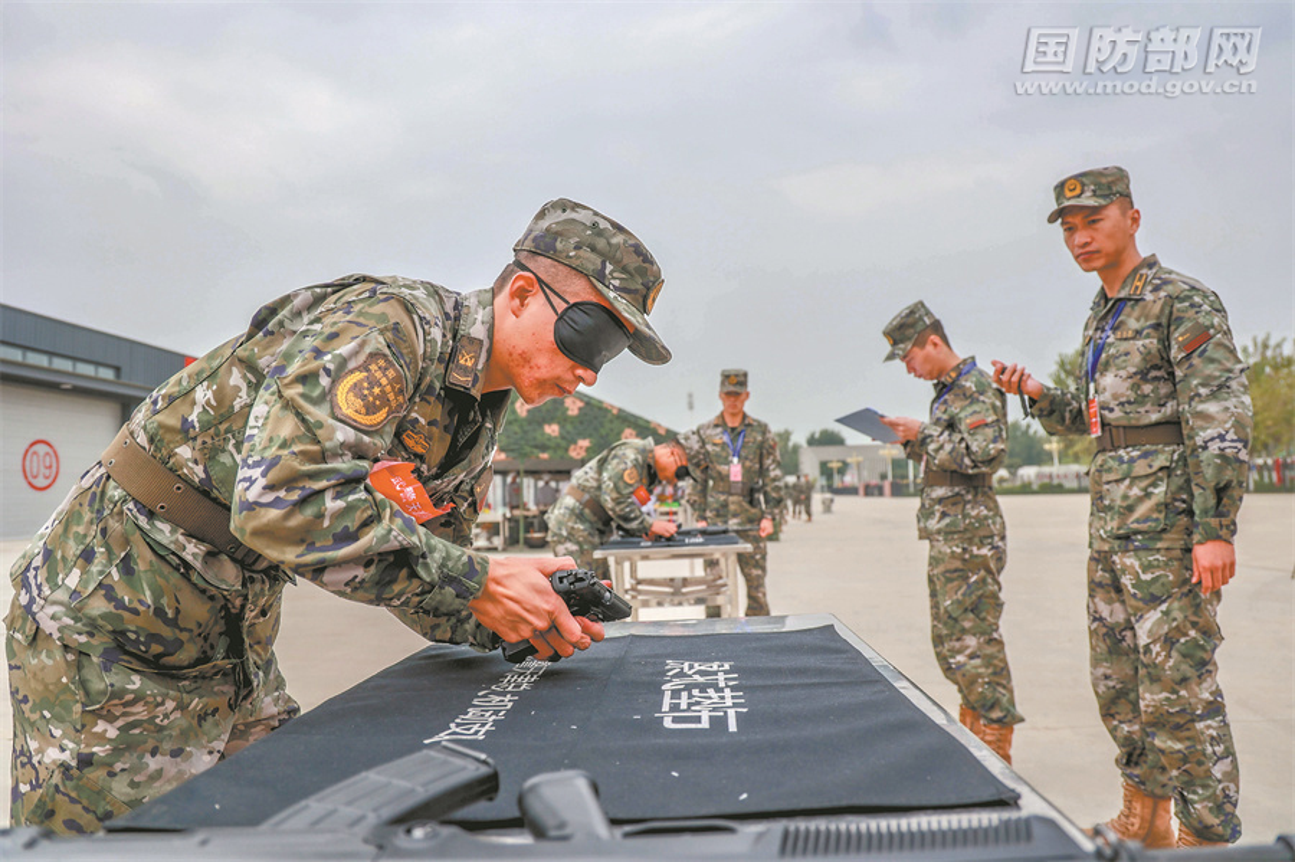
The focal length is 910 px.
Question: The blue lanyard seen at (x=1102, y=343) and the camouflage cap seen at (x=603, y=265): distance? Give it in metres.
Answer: Around 1.328 m, point to point.

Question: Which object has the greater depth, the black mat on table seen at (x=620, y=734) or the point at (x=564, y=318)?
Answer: The point at (x=564, y=318) is deeper.

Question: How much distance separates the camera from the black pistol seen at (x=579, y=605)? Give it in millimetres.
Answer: Maybe 1223 mm.

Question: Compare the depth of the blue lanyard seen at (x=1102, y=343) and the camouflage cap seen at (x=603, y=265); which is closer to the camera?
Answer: That would be the camouflage cap.

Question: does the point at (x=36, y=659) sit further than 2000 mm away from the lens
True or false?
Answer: false

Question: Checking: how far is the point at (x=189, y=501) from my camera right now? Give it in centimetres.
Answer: I'd say 111.4 cm.

